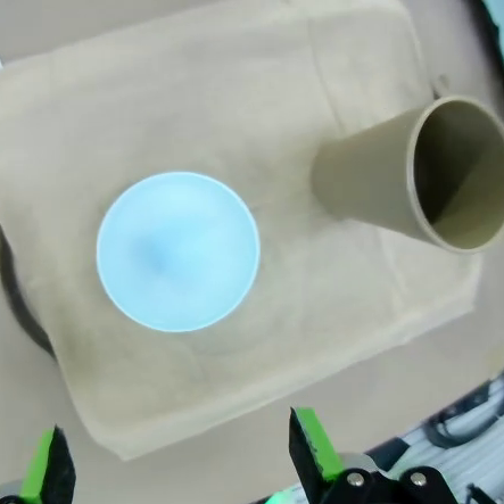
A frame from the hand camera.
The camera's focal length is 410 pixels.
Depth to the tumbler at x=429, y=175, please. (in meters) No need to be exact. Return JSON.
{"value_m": 0.27}
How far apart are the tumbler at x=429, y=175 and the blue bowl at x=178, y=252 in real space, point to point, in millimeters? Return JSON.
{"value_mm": 197}
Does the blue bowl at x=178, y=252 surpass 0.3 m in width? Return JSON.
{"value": false}
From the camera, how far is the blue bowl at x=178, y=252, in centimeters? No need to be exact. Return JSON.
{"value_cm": 31}
